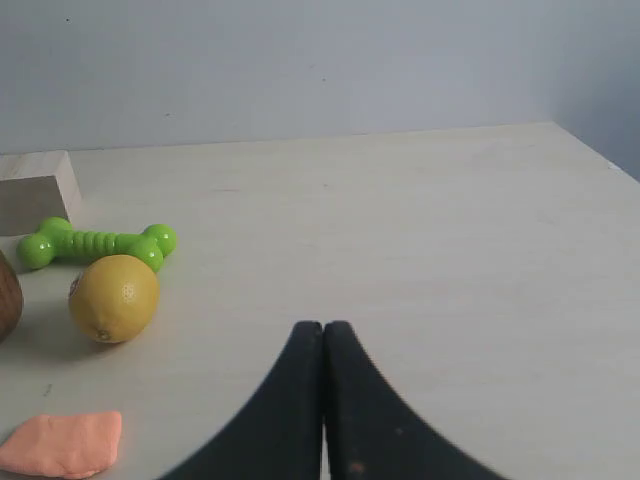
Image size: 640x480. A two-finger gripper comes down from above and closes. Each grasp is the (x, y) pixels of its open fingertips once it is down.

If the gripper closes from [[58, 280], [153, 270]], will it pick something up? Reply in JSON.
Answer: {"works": false, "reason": "slips"}

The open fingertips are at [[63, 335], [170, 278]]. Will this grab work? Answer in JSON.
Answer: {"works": true}

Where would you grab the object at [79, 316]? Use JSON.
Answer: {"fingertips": [[65, 308], [168, 296]]}

